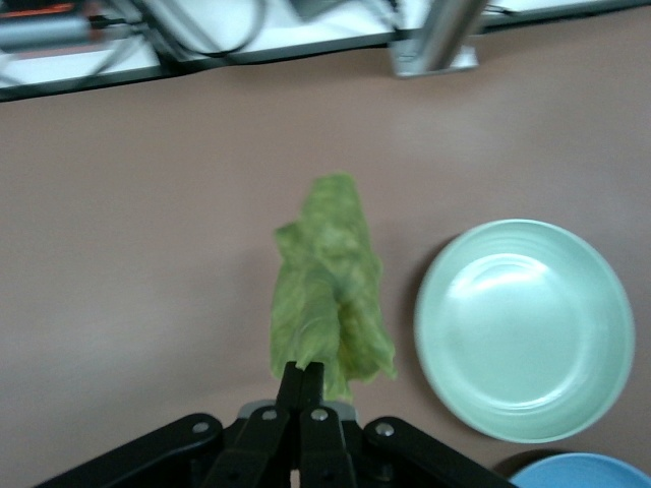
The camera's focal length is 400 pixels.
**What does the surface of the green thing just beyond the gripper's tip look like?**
It looks crinkled and mottled in lighter and darker green.

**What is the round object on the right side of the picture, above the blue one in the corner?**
A pale green plate

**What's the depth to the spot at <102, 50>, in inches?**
About 15.8 in

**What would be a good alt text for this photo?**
A black robot gripper near a leafy green item on a brownish surface, with a pale green plate to the right.

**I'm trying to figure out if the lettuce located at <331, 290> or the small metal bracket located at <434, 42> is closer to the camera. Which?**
The lettuce

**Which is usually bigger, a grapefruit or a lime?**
A grapefruit is usually bigger than a lime.

